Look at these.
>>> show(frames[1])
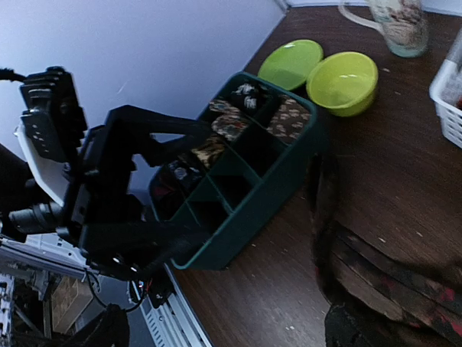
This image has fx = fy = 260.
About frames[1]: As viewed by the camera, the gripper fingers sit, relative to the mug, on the left.
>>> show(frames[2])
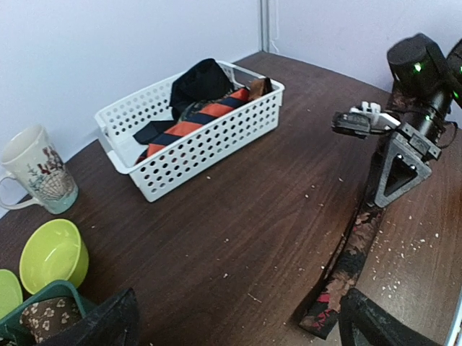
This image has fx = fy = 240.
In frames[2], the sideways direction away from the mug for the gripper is right.
